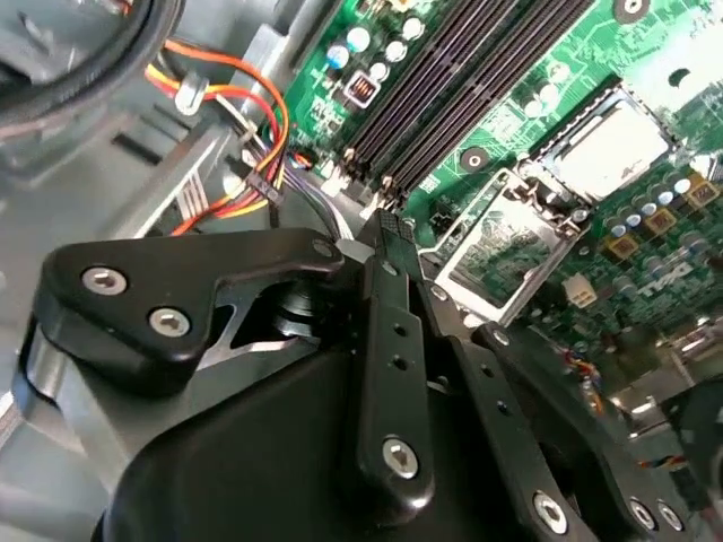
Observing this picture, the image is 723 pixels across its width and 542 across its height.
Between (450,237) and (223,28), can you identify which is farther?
(450,237)

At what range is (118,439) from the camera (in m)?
0.064

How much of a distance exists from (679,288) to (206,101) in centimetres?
24.3

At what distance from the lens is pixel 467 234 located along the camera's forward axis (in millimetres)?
198

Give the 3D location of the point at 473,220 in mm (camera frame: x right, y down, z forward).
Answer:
(54, -23, 213)

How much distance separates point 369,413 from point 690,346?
9.81 inches

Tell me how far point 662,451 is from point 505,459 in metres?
0.213

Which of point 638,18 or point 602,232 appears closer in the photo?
point 638,18

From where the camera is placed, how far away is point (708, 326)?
0.236 metres

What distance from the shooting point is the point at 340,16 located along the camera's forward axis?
163mm

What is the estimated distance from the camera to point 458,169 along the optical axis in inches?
7.77

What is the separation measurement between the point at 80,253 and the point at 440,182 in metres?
0.156

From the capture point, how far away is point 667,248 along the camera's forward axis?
213 mm

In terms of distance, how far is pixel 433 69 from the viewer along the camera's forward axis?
0.166 metres

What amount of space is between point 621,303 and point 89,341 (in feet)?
0.814

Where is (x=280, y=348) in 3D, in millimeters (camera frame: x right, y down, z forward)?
(-19, 19, 108)

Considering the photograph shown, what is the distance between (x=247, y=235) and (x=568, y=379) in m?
0.232

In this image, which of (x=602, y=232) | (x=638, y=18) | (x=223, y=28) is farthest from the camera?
(x=602, y=232)

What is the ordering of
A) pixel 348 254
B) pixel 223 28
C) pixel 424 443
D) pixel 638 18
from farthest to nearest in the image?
pixel 223 28
pixel 638 18
pixel 348 254
pixel 424 443

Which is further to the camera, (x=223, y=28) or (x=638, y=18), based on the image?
(x=223, y=28)

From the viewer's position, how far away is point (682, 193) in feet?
0.620

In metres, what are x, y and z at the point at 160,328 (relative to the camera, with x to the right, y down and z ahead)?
(-0.031, 0.009, 0.070)

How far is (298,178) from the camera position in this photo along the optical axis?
19.9 cm
